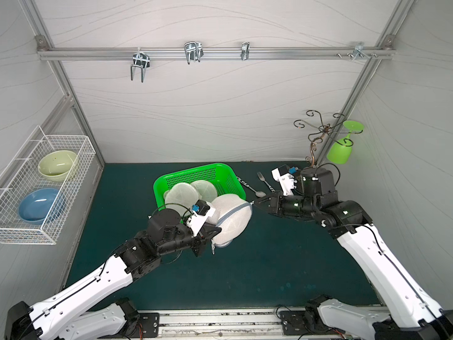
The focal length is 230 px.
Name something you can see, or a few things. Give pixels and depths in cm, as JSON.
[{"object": "green plastic wine glass", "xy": [340, 152], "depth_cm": 97.2}, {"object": "blue ceramic bowl", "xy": [33, 207], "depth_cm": 65.8}, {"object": "aluminium base rail", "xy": [137, 325], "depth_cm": 74.3}]
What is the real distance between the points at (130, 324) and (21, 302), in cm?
31.6
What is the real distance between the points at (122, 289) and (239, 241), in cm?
40.7
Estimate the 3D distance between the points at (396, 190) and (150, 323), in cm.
94.5
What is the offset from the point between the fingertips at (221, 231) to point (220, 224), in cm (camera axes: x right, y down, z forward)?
-0.3, -2.4, -1.7
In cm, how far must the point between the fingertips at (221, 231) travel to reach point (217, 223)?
3.2
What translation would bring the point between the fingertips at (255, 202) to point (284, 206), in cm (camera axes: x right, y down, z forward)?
5.6, 0.3, -9.6
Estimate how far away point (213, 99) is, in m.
0.973
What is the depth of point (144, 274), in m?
0.522
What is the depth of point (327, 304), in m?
0.638
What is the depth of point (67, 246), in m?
0.952
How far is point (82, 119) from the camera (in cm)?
102.6
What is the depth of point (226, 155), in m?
1.263
